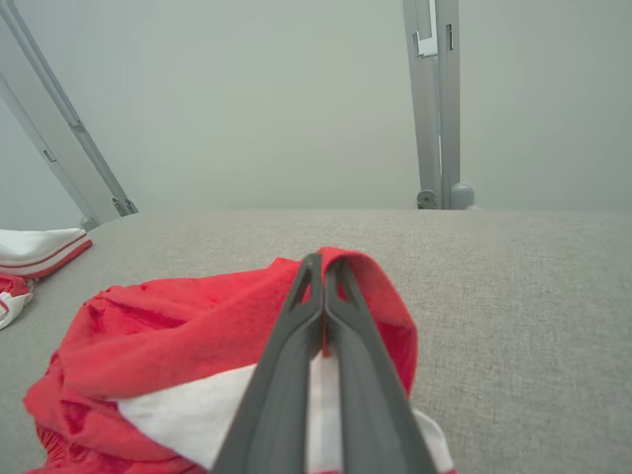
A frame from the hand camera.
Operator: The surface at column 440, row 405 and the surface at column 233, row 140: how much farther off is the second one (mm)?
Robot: 553 mm more distance.
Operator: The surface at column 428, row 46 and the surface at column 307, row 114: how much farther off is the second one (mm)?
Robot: 134 mm more distance.
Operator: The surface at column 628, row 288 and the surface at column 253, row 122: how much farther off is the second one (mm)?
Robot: 474 mm more distance.
